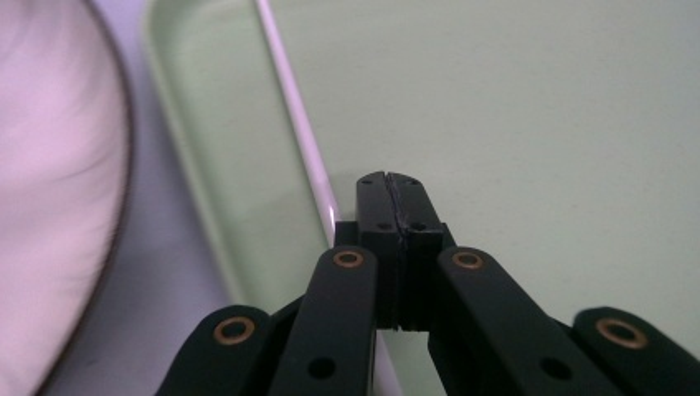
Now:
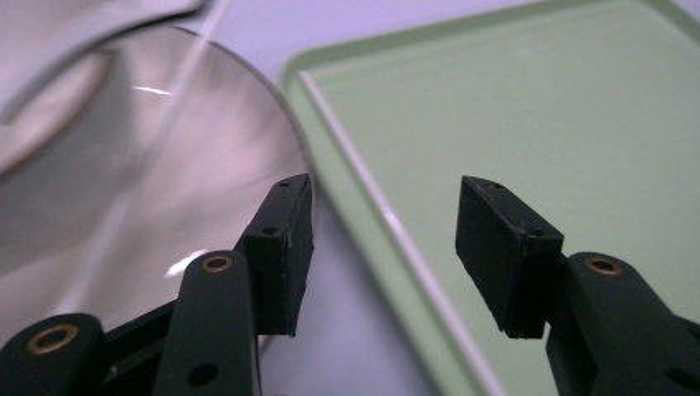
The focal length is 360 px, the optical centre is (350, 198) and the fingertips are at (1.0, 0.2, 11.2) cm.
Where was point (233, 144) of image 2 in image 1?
[57, 114]
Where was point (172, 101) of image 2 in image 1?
out of view
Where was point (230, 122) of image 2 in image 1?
[54, 77]
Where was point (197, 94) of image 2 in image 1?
[9, 27]
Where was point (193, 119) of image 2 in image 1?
[5, 67]
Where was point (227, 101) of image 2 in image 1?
[48, 39]
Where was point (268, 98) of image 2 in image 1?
[93, 33]
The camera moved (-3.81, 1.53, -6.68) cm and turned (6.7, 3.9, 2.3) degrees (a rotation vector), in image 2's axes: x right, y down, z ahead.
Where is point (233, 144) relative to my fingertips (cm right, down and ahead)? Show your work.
Same point in image 1: (57, 114)
Lens distortion: small
Without the rotation = (57, 114) rotated by (-6.7, -3.9, -2.3) degrees = (18, 166)
Parallax in x = 18 - 233 = -215 px
Pixels from centre = 18 - 350 = -332 px
Depth = (focal length × move right - pixels from centre × move ahead) / parallax = (360 × (-3.81) - (-332) × (-6.68)) / (-215) = (-1371.6 - 2217.76) / (-215) = -3589.36 / (-215) = 16.7 cm
Right of the camera = (x - centre x) × depth / focal length = (233 - 350) × 16.7 / 360 = -5.4 cm
Down from the camera = (y - centre y) × depth / focal length = (144 - 198) × 16.7 / 360 = -2.5 cm
From the fingertips = (right, down, depth) - fingertips = (-5.4, -2.5, 16.7) - (1.0, 0.2, 11.2) = (-6.4, -2.7, 5.5) cm
Between the fingers? no
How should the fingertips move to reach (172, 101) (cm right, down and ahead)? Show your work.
Same point in image 1: out of view, so can't triangulate
Estimated depth ≈ 16.9 cm
Right of the camera = (x - centre x) × depth / focal length = (172 - 350) × 16.9 / 360 = -8.4 cm
Down from the camera = (y - centre y) × depth / focal length = (101 - 198) × 16.9 / 360 = -4.6 cm
From the fingertips = (right, down, depth) - fingertips = (-8.4, -4.6, 16.9) - (1.0, 0.2, 11.2) = (-9.4, -4.8, 5.7) cm
Between the fingers? no
